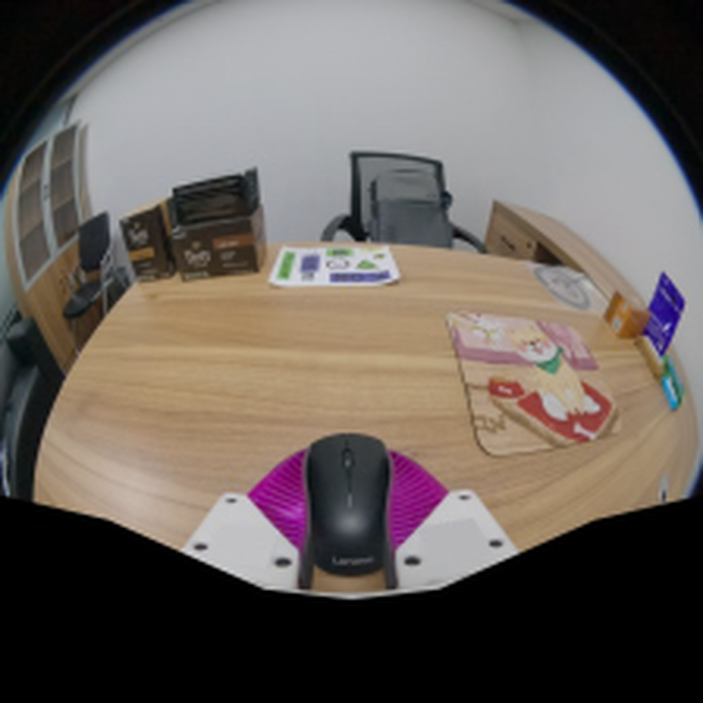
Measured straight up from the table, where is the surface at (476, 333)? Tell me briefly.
Measured up from the table, the surface at (476, 333) is at 0.0 centimeters.
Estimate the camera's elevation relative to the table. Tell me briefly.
The lens's height over the table is 21.4 centimeters.
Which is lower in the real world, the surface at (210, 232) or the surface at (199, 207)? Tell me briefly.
Of the surface at (210, 232) and the surface at (199, 207), the surface at (210, 232) is lower.
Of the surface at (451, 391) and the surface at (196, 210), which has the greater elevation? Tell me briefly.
Of the surface at (451, 391) and the surface at (196, 210), the surface at (196, 210) is higher.
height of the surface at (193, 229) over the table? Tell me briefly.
Relative to the table, the height of the surface at (193, 229) is 9.3 centimeters.
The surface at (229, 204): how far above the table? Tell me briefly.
Relative to the table, the height of the surface at (229, 204) is 12.0 centimeters.
